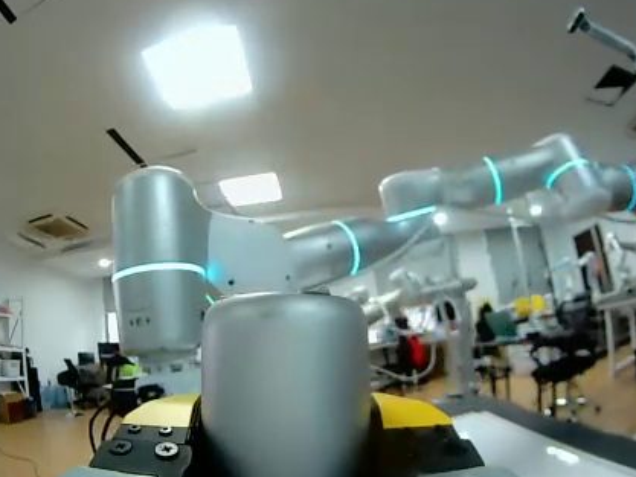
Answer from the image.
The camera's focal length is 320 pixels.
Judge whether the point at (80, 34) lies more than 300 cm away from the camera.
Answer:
No
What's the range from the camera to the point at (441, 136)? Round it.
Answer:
292 cm
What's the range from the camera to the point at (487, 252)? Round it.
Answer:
489 cm
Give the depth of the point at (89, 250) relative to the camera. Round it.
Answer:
385 cm
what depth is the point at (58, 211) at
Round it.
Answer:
282 cm
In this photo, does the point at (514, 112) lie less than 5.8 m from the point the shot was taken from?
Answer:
Yes
